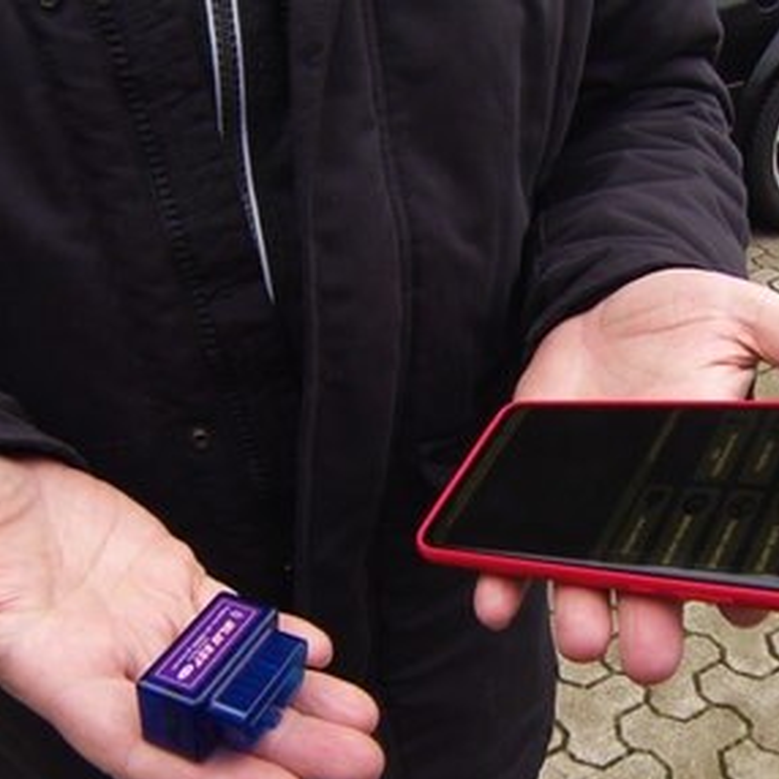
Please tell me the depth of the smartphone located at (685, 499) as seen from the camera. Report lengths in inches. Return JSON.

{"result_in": 24}

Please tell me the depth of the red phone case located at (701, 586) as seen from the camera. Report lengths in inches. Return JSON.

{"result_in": 21}

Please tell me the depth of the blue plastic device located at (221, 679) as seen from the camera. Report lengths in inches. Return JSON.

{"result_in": 19}

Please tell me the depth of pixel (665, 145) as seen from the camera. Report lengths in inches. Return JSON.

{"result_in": 27}

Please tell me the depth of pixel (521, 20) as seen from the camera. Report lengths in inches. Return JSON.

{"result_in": 23}

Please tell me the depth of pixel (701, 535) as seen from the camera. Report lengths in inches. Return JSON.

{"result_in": 23}

